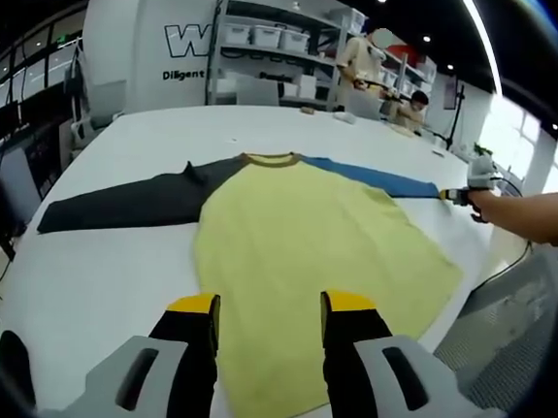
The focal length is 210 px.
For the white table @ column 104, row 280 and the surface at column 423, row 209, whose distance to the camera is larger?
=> the surface at column 423, row 209
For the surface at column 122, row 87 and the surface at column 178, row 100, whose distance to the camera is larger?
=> the surface at column 178, row 100
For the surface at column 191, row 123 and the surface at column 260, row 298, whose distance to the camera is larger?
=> the surface at column 191, row 123
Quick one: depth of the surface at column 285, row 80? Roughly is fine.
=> 253 centimetres
